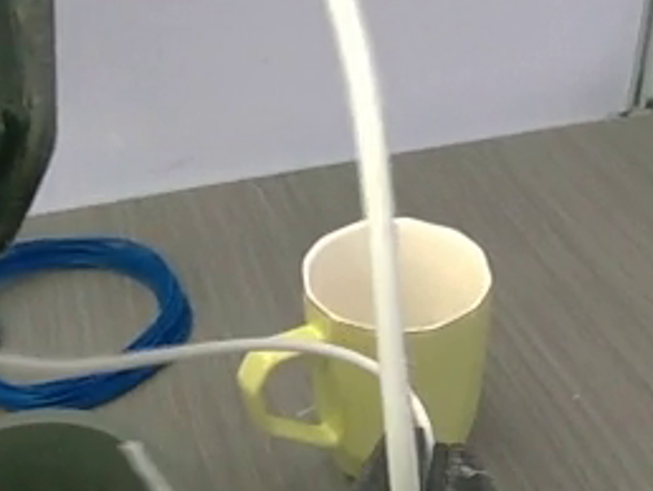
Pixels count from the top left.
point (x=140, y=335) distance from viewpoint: 57.5 centimeters
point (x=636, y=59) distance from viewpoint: 83.5 centimeters
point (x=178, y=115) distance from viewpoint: 75.5 centimeters
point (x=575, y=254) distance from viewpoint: 62.9 centimeters
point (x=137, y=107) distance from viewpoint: 74.4 centimeters
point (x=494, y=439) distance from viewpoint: 49.9 centimeters
